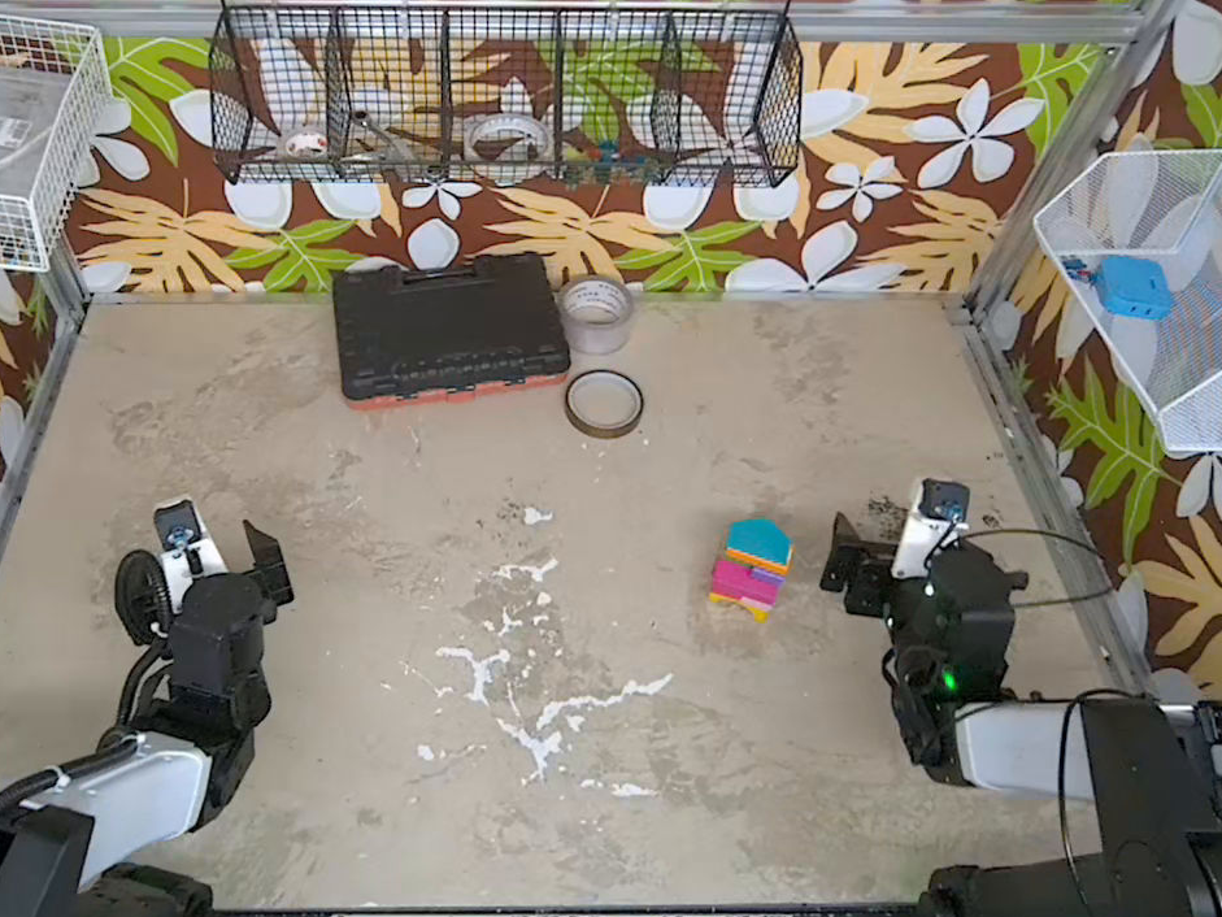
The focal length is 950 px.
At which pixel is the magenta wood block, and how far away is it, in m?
(727, 579), 0.917 m
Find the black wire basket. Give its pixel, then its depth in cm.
(383, 77), 100.7 cm
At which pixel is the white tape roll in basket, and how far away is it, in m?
(500, 134), 1.007 m
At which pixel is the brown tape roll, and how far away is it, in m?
(596, 404), 1.117 m
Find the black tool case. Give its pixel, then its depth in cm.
(407, 337), 113.4 cm
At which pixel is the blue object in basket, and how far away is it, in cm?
(1130, 286), 87.5 cm
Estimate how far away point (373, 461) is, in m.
1.07
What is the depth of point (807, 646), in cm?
93.5
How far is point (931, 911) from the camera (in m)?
0.68
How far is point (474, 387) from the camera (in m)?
1.11
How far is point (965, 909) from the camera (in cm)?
65.4
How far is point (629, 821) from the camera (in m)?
0.84
